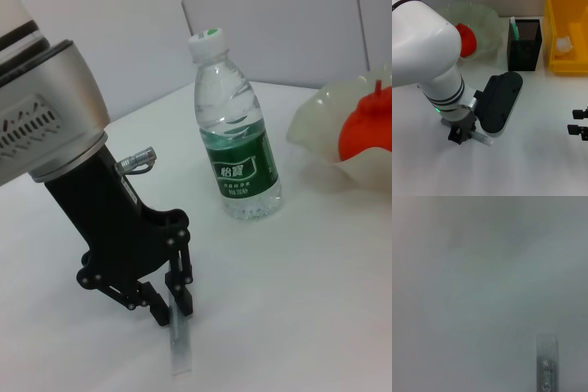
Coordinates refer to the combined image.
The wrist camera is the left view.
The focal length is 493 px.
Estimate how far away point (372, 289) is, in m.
0.35
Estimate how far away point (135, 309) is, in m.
0.42
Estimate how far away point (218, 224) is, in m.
0.50
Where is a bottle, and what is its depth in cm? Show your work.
Pixel: (237, 139)
Edges: (205, 31), (258, 218)
Apparent span = sqrt((258 - 205)**2 + (218 - 31)**2) = 194 px
Real span ~ 17.8 cm
Depth = focal length * real span / apparent span = 493 * 17.8 / 194 = 45.2 cm
